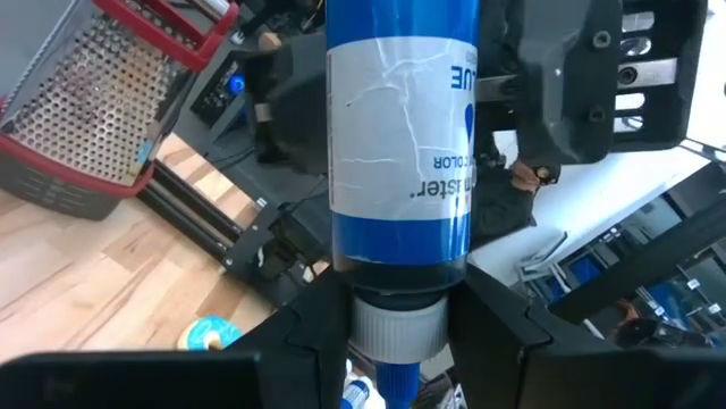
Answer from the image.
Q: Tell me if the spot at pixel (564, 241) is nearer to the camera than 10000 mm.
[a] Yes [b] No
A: [a]
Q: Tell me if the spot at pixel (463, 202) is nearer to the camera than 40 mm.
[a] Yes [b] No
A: [b]
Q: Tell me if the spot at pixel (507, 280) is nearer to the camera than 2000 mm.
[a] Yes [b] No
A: [b]
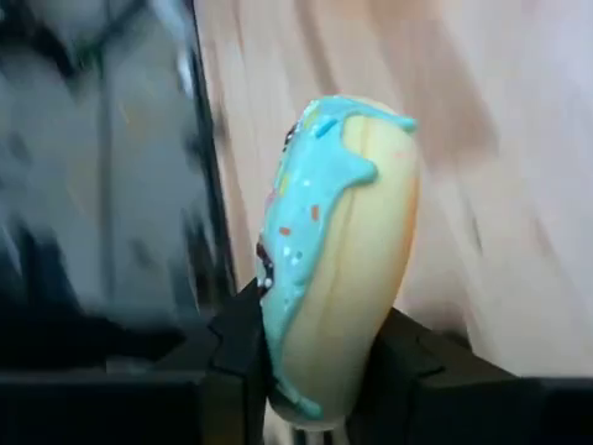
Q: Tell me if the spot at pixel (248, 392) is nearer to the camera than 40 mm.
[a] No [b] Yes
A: [a]
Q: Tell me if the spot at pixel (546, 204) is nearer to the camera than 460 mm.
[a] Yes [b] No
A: [a]
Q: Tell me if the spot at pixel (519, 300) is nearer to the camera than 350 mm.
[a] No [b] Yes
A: [b]
